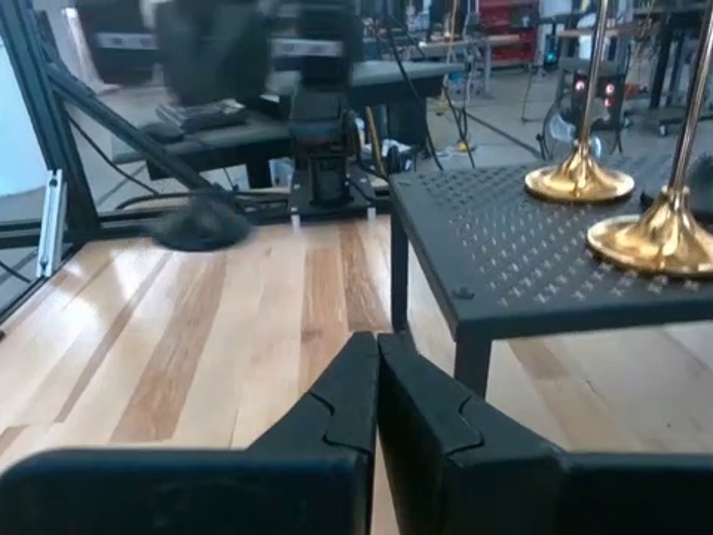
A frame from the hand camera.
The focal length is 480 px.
the surface at x=569, y=425 depth value (centimeters) = 32
closest between the surface at x=146, y=302 and the surface at x=679, y=67 = surface at x=146, y=302
camera depth of the surface at x=334, y=26 (centimeters) = 33
the surface at x=146, y=302 to the surface at x=334, y=26 straight line (centimeters) = 33
more distant of the surface at x=689, y=341 / the surface at x=334, y=244 = surface at x=334, y=244
camera-to-surface at x=431, y=186 distance (centimeters) = 35
